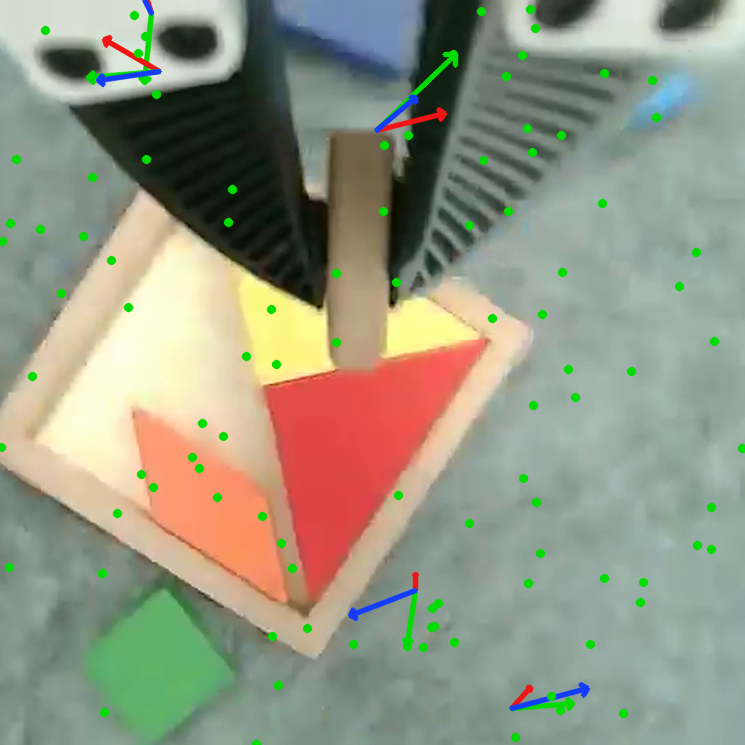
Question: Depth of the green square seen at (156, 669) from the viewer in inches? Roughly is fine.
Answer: Approximately 9 inches

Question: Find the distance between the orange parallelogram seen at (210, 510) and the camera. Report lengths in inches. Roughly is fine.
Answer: Approximately 9 inches

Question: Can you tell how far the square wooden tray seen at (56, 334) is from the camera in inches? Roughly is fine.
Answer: Approximately 9 inches

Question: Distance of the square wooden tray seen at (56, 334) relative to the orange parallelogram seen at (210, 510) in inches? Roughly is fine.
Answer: Approximately 3 inches

